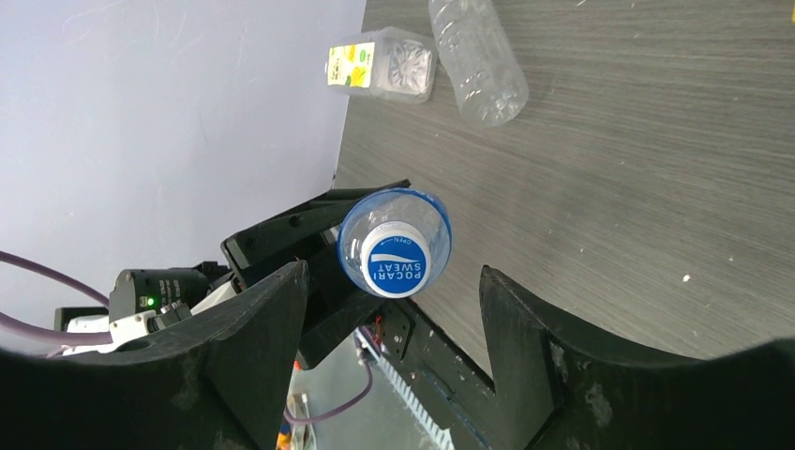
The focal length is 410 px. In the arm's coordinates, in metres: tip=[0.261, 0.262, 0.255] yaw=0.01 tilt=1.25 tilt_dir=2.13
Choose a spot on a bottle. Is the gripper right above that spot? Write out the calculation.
Bottle: at (475, 53)
Spot straight below the gripper: (686, 263)
Offset right in the image ≈ -0.131 m
Offset up in the image ≈ 0.184 m
Image right, in the arm's axes = (cos(yaw), sin(yaw)) = (cos(0.01), sin(0.01)) = (1.000, 0.010)
Image up, in the arm's axes = (-sin(yaw), cos(yaw)) = (-0.010, 1.000)
Move = offset right * image right + offset up * image up = -0.131 * (1.000, 0.010) + 0.184 * (-0.010, 1.000) = (-0.133, 0.183) m
New position = tip + move = (0.261, 0.262) + (-0.133, 0.183) = (0.128, 0.445) m
Length of the move = sqrt((-0.133)^2 + 0.183^2) = 0.226 m
Lined up (within 0.02 m)? 0.226 >= 0.02, so no
